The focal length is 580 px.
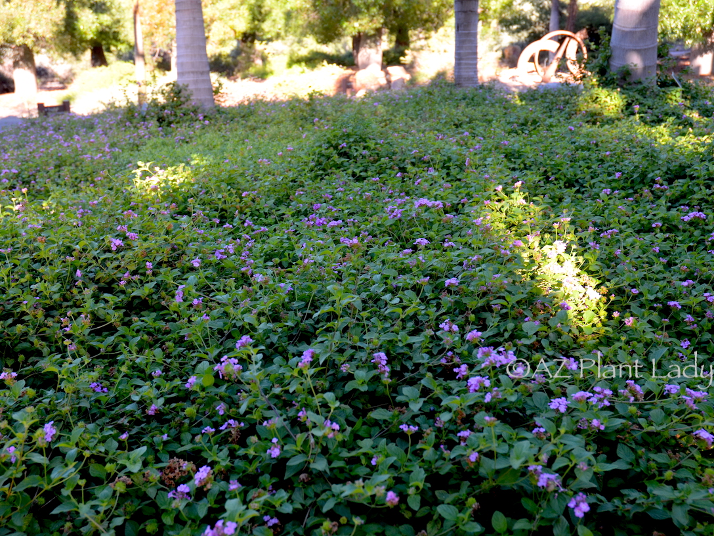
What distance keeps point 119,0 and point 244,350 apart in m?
26.8

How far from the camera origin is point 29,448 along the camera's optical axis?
206cm

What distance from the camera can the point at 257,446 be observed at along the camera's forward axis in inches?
79.2

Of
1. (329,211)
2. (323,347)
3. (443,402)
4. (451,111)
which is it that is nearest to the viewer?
(443,402)

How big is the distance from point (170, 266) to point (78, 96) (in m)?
24.2

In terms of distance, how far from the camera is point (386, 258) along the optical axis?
3209 mm

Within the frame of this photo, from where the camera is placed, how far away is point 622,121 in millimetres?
7253

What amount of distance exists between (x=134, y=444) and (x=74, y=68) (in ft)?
118

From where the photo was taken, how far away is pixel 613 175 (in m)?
4.94

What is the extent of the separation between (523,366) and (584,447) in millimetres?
499

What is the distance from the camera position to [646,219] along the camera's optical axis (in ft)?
13.2

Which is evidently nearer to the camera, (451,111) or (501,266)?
(501,266)

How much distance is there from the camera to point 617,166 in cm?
503

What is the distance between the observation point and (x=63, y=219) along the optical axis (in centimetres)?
408

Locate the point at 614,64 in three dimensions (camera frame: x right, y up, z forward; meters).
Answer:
(3.87, 3.06, 8.82)

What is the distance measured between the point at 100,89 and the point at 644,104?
75.9 ft

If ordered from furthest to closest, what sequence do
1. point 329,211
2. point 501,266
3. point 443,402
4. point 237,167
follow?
point 237,167 → point 329,211 → point 501,266 → point 443,402

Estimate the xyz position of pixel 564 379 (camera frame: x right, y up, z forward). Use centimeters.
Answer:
(83, -45, 234)

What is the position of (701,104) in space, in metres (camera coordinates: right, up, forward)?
(4.75, 2.25, 8.11)

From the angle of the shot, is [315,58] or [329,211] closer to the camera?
[329,211]

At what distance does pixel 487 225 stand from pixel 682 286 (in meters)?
1.08

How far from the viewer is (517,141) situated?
6016 millimetres

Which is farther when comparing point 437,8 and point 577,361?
point 437,8
